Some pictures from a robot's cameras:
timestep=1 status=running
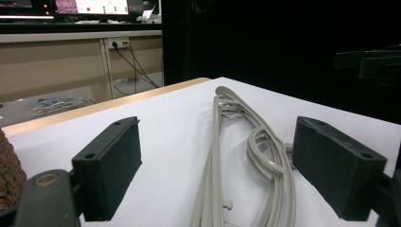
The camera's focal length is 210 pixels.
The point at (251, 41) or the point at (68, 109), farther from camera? point at (68, 109)
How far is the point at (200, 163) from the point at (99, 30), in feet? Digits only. 5
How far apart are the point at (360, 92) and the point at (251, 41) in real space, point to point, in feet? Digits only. 2
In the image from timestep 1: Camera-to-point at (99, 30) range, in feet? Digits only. 5
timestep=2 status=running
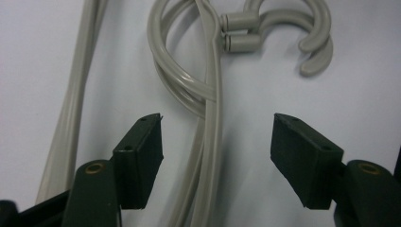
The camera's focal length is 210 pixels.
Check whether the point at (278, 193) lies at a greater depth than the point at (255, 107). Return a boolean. False
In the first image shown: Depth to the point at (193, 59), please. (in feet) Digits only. 5
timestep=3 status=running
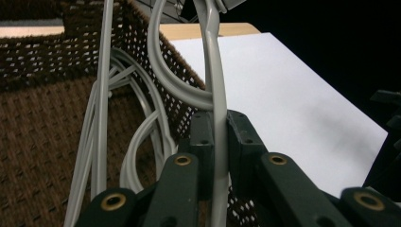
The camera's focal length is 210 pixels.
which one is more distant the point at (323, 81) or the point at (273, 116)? point at (323, 81)
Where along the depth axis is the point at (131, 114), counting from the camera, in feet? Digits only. 1
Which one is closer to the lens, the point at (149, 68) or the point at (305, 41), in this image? point at (149, 68)
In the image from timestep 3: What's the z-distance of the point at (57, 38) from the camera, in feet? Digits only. 1
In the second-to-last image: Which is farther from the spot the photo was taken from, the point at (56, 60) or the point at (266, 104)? point at (56, 60)
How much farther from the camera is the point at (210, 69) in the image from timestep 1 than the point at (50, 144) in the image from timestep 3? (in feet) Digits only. 4
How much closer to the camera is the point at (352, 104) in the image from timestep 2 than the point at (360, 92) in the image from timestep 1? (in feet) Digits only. 2
